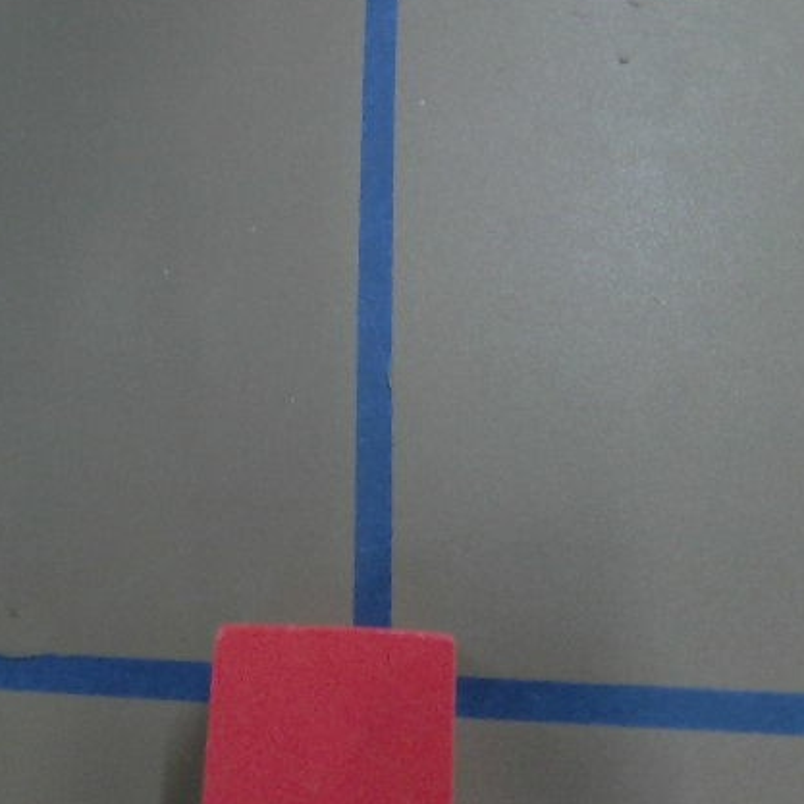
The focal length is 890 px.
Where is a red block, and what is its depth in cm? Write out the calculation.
Position in the image: (330, 720)
Endpoints: (207, 746), (452, 746)
Apparent size = 452 - 207 = 245 px
True size: about 5.1 cm
Distance = focal length * true size / apparent size = 890 * 5.1 / 245 = 18.5 cm
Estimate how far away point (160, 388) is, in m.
0.254
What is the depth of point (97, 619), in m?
0.239
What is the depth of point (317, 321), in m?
0.256
